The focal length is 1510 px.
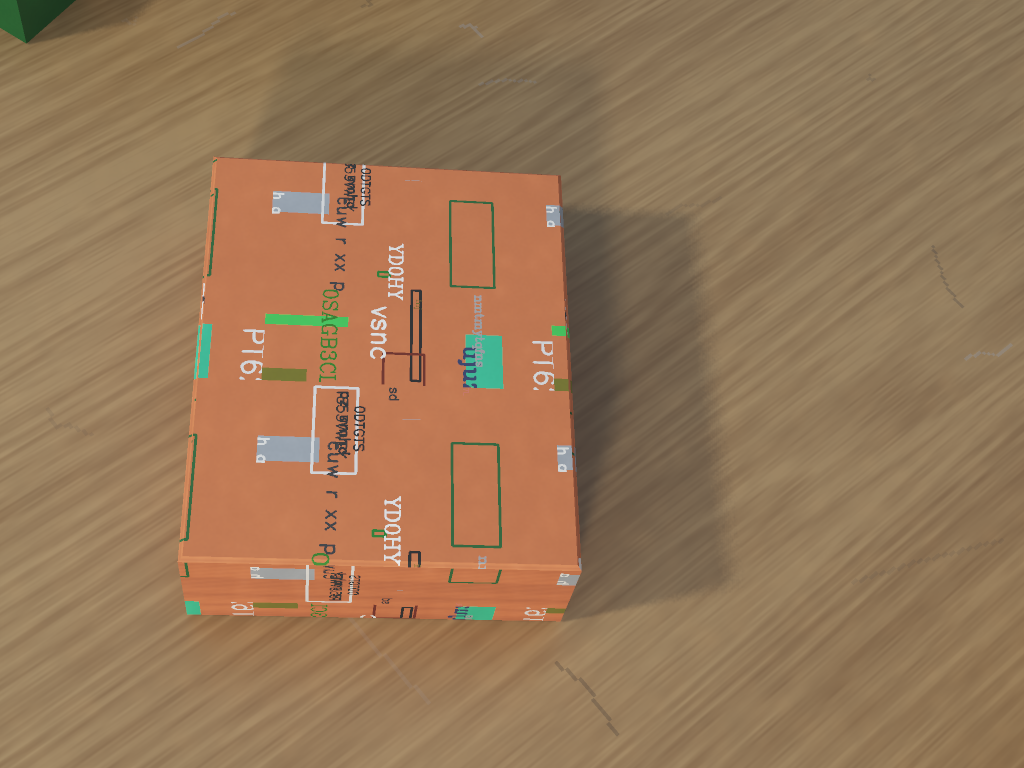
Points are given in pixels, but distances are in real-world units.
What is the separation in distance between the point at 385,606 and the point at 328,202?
0.263ft

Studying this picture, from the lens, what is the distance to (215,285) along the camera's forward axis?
286mm

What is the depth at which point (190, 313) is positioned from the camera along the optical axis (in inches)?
12.31

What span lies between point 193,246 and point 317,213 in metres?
0.038

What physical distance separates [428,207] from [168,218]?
6.1 centimetres

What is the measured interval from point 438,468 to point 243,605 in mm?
44

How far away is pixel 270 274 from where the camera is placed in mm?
288

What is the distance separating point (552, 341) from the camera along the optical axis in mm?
289

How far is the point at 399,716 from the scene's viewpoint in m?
0.276

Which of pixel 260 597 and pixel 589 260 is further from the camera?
pixel 589 260

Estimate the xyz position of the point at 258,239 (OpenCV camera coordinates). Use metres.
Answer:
(-0.049, -0.028, 0.292)

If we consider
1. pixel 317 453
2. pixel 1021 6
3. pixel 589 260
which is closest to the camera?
pixel 317 453

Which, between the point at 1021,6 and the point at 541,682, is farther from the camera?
the point at 1021,6

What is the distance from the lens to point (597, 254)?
0.332 meters

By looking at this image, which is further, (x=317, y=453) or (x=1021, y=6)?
(x=1021, y=6)

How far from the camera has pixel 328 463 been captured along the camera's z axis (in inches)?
10.64

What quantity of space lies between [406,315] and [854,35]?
15.5 centimetres

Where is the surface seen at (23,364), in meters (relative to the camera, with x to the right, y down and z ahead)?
(-0.098, -0.004, 0.302)

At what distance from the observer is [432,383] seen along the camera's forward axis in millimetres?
281

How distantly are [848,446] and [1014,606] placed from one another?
0.046m

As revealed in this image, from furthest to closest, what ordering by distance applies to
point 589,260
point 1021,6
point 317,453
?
point 1021,6 > point 589,260 > point 317,453

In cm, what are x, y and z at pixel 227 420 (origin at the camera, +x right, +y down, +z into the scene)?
(-5.1, 0.7, 27.2)

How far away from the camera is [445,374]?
11.11 inches
